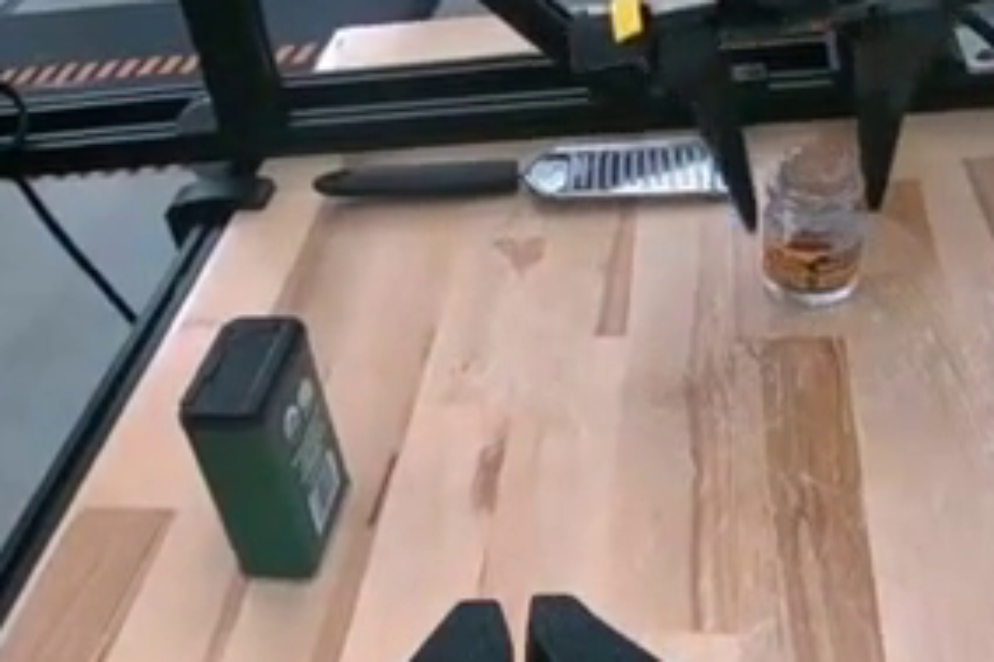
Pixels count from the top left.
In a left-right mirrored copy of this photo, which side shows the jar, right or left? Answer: Left.
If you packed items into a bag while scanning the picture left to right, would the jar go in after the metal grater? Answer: Yes.
